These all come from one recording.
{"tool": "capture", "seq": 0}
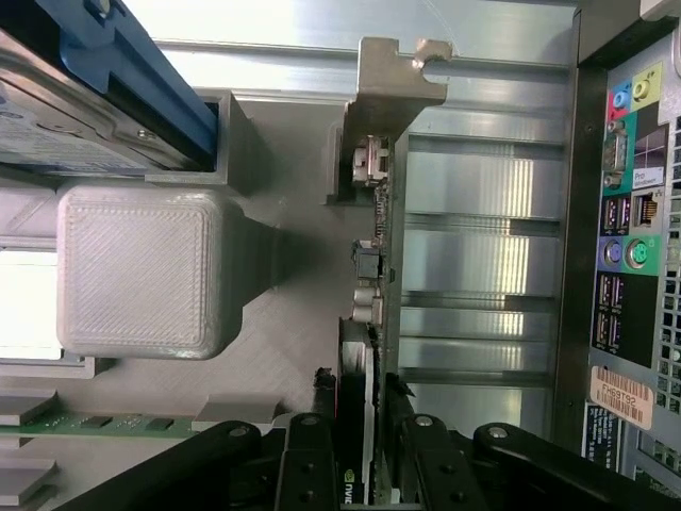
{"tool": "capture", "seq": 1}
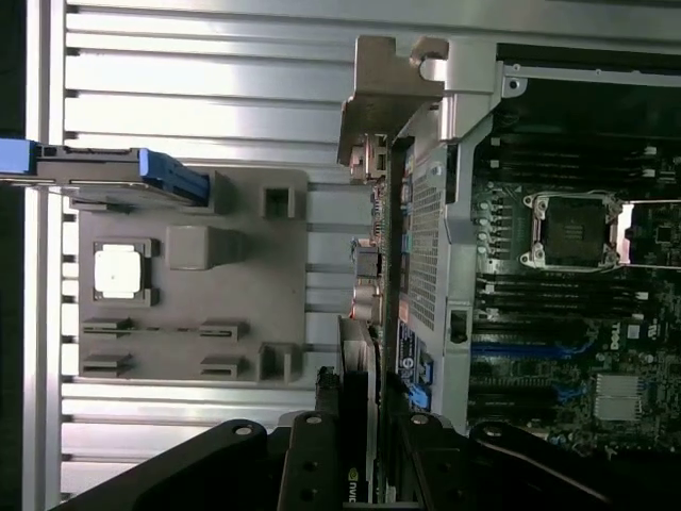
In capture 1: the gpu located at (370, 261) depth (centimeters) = 14.4
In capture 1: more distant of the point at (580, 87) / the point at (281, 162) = point at (281, 162)
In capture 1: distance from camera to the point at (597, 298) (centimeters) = 40.3
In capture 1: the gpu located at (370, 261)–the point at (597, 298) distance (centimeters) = 35.5
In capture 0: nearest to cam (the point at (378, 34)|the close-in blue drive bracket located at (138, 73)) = close-in blue drive bracket located at (138, 73)
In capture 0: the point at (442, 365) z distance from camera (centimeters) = 21.9
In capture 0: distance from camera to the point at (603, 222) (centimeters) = 19.6
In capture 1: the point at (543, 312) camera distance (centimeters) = 40.2
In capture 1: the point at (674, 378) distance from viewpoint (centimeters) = 41.1
